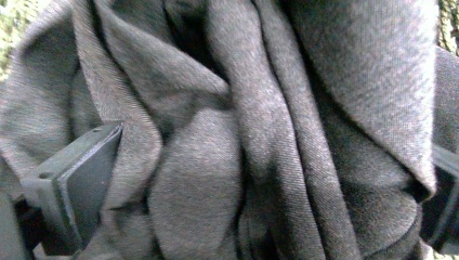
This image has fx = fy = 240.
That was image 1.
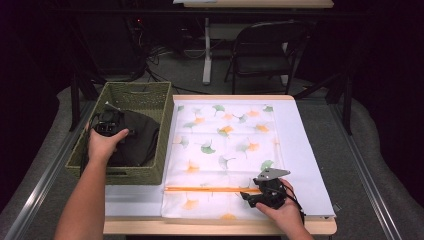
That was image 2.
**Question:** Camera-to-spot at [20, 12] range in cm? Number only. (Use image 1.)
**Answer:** 14.3

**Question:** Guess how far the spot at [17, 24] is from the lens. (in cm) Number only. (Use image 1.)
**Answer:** 14.1

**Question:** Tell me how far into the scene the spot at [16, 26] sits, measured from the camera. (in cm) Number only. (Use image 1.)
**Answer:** 14.0

